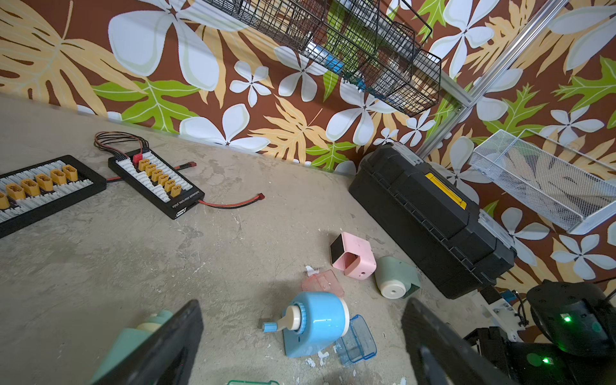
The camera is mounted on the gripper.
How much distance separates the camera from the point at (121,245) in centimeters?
29.2
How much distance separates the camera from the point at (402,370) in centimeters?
36.5
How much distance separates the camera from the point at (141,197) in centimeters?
35.3
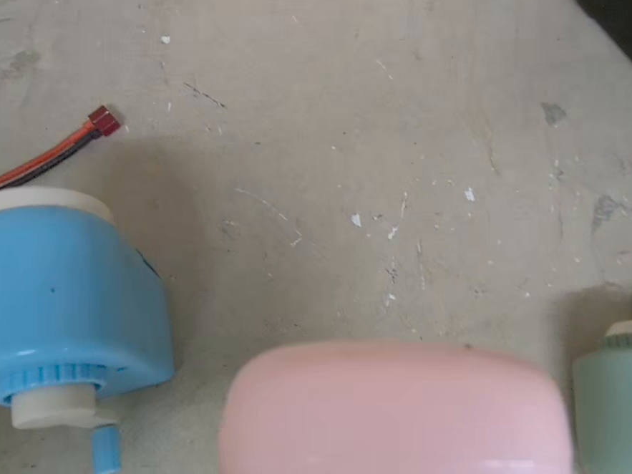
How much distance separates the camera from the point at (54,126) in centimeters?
31.0
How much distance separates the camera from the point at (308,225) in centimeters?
28.1
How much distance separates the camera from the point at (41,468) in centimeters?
24.0
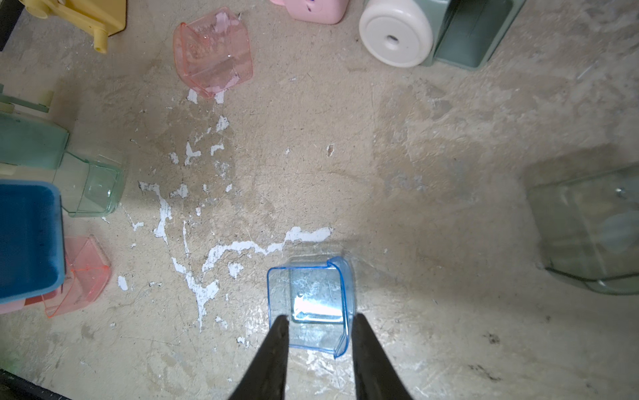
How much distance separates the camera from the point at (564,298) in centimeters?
13.4
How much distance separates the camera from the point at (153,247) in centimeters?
23.0
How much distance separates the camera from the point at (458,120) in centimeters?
15.8
